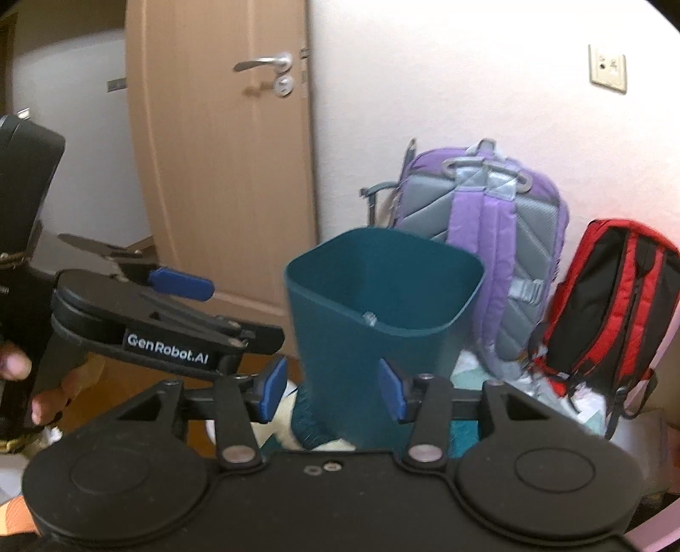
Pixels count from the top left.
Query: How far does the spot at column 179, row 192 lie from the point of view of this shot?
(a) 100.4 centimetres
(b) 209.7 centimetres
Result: (a) 100.4 centimetres
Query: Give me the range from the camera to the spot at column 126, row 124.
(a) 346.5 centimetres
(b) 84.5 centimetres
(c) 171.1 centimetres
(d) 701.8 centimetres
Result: (c) 171.1 centimetres
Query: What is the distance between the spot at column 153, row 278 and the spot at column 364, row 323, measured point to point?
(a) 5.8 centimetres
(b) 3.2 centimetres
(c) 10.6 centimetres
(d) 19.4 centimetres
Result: (d) 19.4 centimetres
